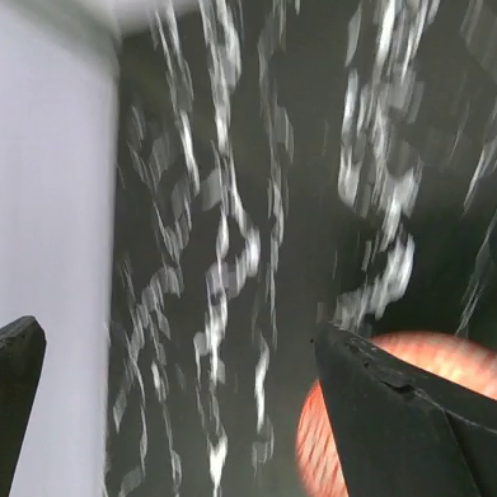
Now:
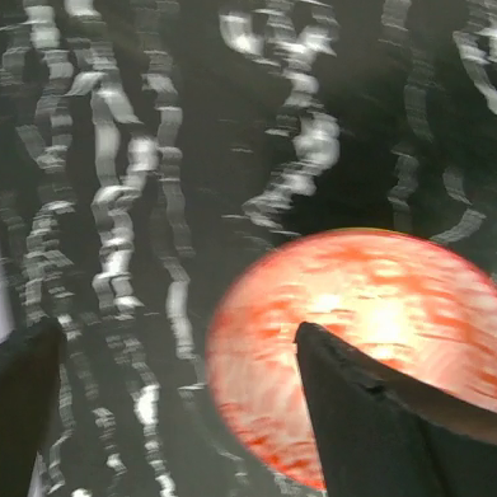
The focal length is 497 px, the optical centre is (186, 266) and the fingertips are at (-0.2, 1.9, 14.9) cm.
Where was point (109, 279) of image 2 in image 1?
[200, 357]
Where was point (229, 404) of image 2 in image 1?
[304, 471]
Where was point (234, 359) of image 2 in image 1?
[315, 435]
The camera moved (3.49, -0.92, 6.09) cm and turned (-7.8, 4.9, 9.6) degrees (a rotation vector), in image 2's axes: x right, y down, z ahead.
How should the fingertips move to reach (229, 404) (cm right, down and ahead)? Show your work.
Same point in image 1: (304, 471)
Lens distortion: small
Corrected for the turn = (304, 471) rotated by (7.8, -4.9, -9.6) degrees = (281, 376)
Parallax in x = 281 - 229 = 52 px
Pixels from centre = 281 - 186 = 95 px
Depth = (focal length * move right - pixels from centre * move ahead) / parallax = (497 * 3.49 - 95 * 6.09) / 52 = (1734.53 - 578.55) / 52 = 1155.98 / 52 = 22.2 cm
Right of the camera = (x - centre x) * depth / focal length = (229 - 186) * 22.2 / 497 = 1.9 cm
Down from the camera = (y - centre y) * depth / focal length = (404 - 266) * 22.2 / 497 = 6.2 cm
Offset = (right, down, depth) - fingertips = (1.9, 6.2, 22.2) - (-0.2, 1.9, 14.9) = (2.1, 4.3, 7.3) cm
Would the fingertips close on that exact spot? no
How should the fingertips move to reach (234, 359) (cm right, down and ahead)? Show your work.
Same point in image 1: (315, 435)
Lens distortion: small
Corrected for the turn = (315, 435) rotated by (7.8, -4.9, -9.6) degrees = (287, 341)
Parallax in x = 287 - 234 = 53 px
Pixels from centre = 287 - 186 = 101 px
Depth = (focal length * move right - pixels from centre * move ahead) / parallax = (497 * 3.49 - 101 * 6.09) / 53 = (1734.53 - 615.09) / 53 = 1119.44 / 53 = 21.1 cm
Right of the camera = (x - centre x) * depth / focal length = (234 - 186) * 21.1 / 497 = 2.0 cm
Down from the camera = (y - centre y) * depth / focal length = (359 - 266) * 21.1 / 497 = 3.9 cm
Offset = (right, down, depth) - fingertips = (2.0, 3.9, 21.1) - (-0.2, 1.9, 14.9) = (2.2, 2.0, 6.2) cm
Would the fingertips close on that exact spot? no
